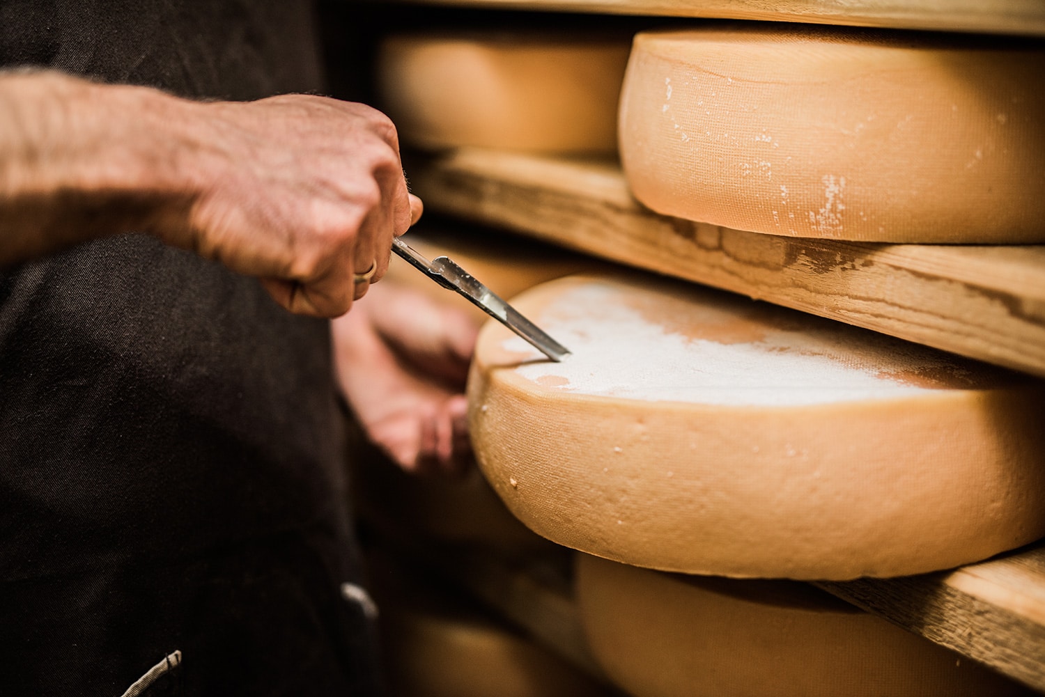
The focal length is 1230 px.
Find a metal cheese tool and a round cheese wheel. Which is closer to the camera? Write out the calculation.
Metal cheese tool: pixel (480, 298), depth ≈ 69.7 cm
Round cheese wheel: pixel (504, 90), depth ≈ 90.6 cm
Comparison: 69.7 < 90.6
Closer to the camera: metal cheese tool
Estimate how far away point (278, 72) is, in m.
0.899
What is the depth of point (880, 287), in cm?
63.9
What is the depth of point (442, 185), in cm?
98.3
